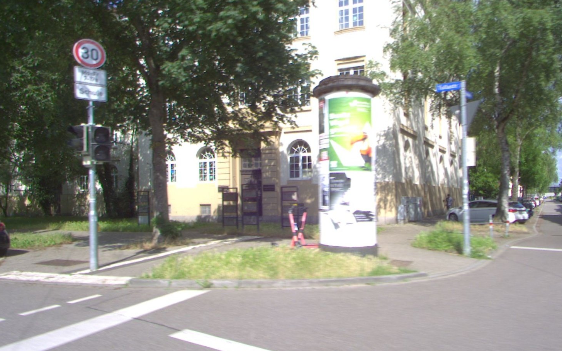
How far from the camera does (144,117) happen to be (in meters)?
12.3

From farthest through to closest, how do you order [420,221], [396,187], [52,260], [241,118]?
[420,221]
[396,187]
[241,118]
[52,260]

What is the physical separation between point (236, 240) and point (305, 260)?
6.10 m

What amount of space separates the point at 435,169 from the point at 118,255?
83.6ft

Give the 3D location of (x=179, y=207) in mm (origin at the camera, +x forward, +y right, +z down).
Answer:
(26423, -6868, 2112)

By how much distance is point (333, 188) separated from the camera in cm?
883

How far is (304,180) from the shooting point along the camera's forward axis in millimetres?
22666

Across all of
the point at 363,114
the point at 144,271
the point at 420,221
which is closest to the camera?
the point at 144,271

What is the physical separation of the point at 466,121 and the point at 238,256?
22.2 feet

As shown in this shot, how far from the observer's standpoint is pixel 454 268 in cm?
802

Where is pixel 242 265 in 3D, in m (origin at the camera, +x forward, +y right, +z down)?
(7.62, -0.76, 1.75)

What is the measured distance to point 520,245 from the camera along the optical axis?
41.0ft

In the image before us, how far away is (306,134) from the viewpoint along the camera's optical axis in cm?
2277

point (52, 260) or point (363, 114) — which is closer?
point (363, 114)

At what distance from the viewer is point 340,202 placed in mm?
8774

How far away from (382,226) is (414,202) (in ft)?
12.5

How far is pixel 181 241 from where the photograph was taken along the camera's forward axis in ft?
39.5

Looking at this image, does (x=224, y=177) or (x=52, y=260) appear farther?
(x=224, y=177)

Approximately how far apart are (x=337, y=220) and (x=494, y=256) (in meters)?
4.73

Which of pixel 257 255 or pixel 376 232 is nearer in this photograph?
pixel 257 255

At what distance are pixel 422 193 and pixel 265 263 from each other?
68.0 feet

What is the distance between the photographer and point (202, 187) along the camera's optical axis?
84.2 ft

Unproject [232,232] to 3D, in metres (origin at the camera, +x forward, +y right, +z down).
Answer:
(15.35, -1.92, 2.22)
